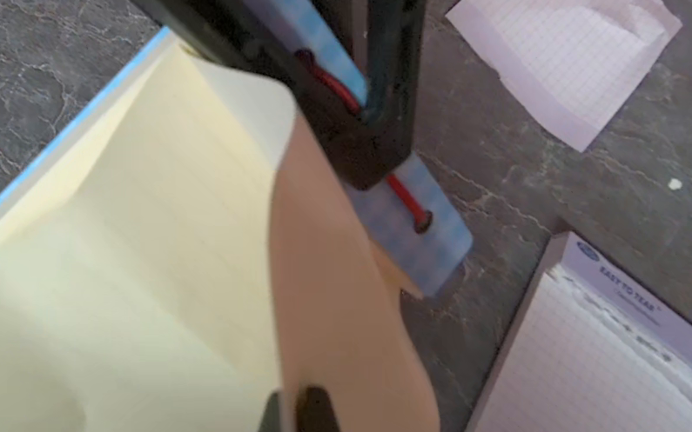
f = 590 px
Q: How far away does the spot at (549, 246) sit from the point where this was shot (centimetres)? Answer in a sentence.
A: The depth of the spot at (549, 246) is 27.9 centimetres.
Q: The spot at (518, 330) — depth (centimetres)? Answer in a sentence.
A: The camera depth at the spot at (518, 330) is 26.3 centimetres.
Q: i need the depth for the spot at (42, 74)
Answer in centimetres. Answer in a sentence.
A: From where the picture was taken, the spot at (42, 74) is about 22.2 centimetres away.
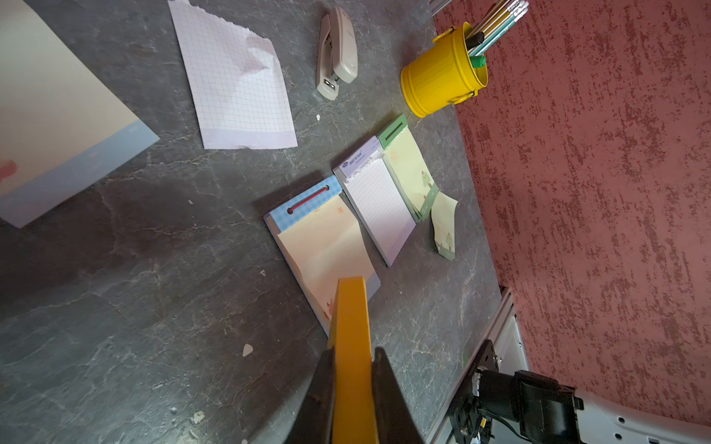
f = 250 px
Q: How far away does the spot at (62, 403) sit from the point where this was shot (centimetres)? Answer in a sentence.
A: The depth of the spot at (62, 403) is 13.8 centimetres.
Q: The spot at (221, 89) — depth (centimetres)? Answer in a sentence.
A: The camera depth at the spot at (221, 89) is 22.1 centimetres.
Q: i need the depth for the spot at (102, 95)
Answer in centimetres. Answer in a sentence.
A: From where the picture was taken, the spot at (102, 95) is about 16.9 centimetres away.
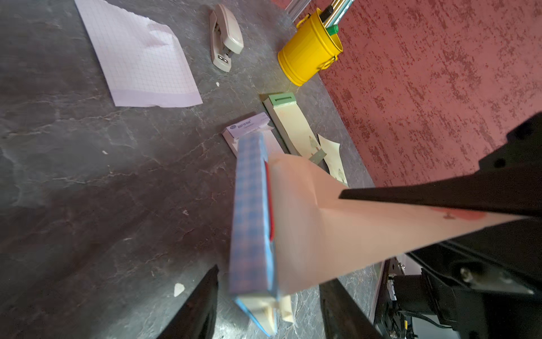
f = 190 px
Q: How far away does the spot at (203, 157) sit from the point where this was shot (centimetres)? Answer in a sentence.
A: The depth of the spot at (203, 157) is 21.6 centimetres.
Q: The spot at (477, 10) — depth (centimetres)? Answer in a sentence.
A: The camera depth at the spot at (477, 10) is 44.4 centimetres.
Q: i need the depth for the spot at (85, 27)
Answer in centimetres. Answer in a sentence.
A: From where the picture was taken, the spot at (85, 27) is about 18.0 centimetres away.
